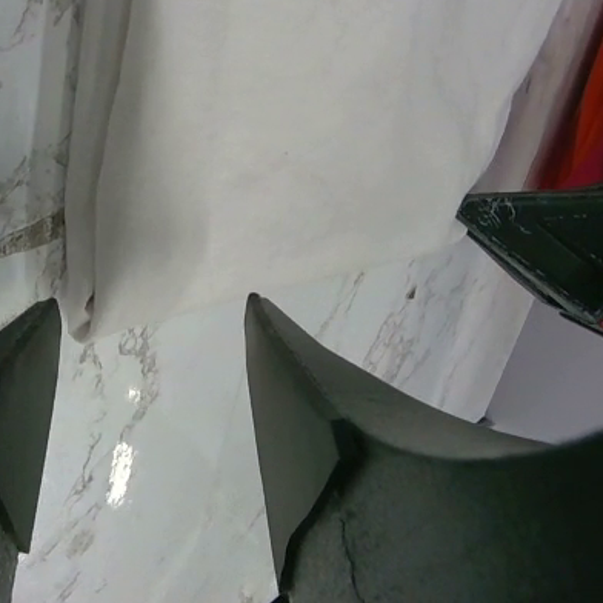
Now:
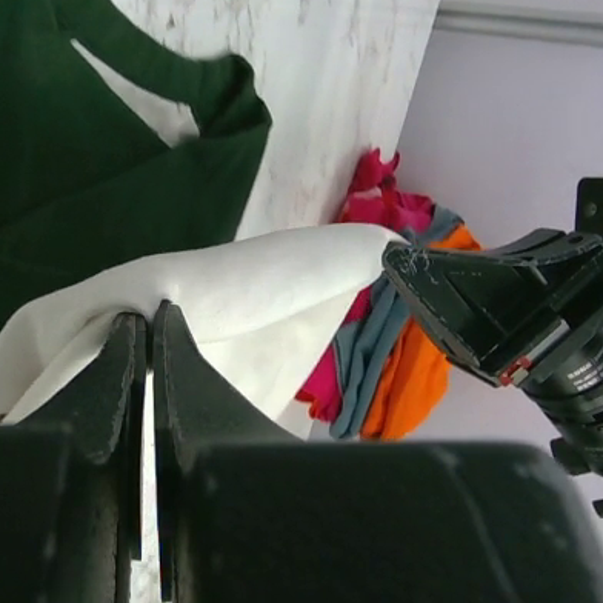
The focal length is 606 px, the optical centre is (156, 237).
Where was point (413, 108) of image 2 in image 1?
out of view
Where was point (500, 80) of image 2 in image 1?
out of view
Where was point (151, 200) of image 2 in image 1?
out of view
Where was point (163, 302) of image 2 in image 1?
moved
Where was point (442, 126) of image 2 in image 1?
out of view
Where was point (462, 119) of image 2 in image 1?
out of view
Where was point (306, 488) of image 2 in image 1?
on the gripper
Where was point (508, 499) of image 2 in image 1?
on the gripper
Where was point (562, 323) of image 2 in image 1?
out of view
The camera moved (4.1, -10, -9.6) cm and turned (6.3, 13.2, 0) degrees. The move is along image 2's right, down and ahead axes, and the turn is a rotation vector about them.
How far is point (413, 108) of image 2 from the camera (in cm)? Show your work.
In image 1: out of view, so can't triangulate
Estimated depth ~ 78.2 cm
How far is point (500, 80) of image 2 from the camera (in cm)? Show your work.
In image 1: out of view, so can't triangulate
Estimated depth ~ 72.5 cm
